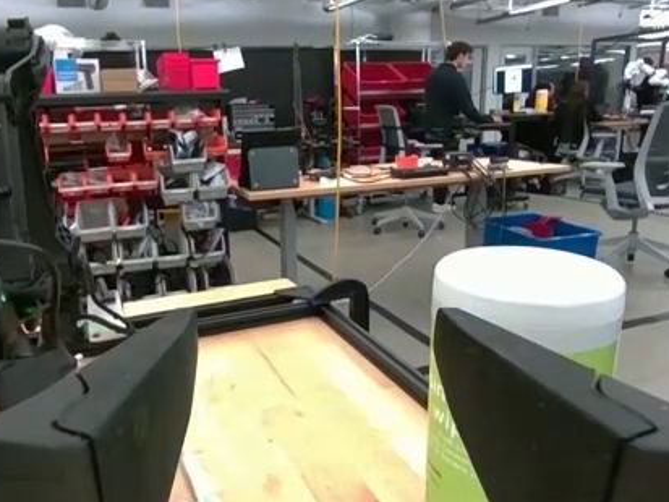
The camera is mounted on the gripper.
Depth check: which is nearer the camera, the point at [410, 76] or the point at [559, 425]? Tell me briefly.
That would be the point at [559, 425].
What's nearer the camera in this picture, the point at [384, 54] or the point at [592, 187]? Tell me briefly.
The point at [592, 187] is closer to the camera.
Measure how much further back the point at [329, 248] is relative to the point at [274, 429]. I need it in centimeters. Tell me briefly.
350 centimetres.
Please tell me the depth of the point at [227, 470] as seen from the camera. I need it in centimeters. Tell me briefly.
The depth is 46 centimetres.
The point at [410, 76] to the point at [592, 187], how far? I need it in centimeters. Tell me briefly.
Estimated: 205 centimetres.
